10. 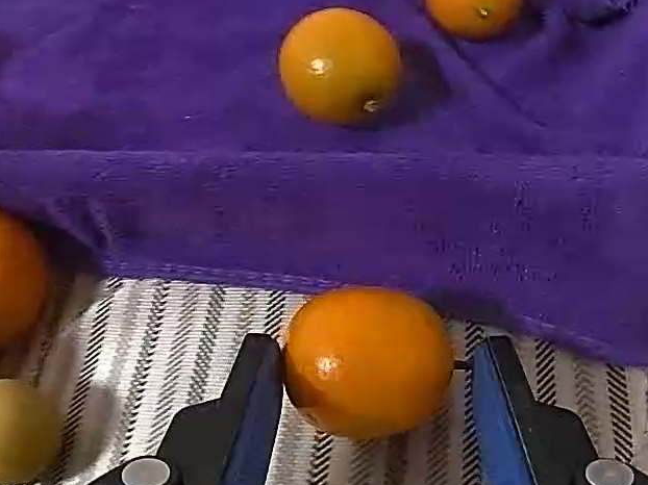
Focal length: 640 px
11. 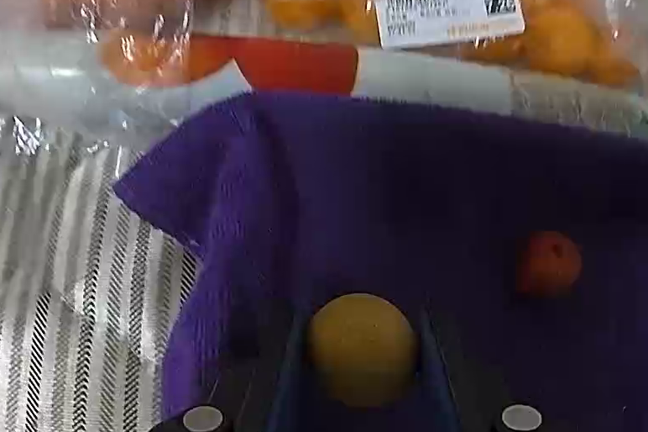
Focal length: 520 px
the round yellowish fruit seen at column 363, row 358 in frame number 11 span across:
2.4 centimeters
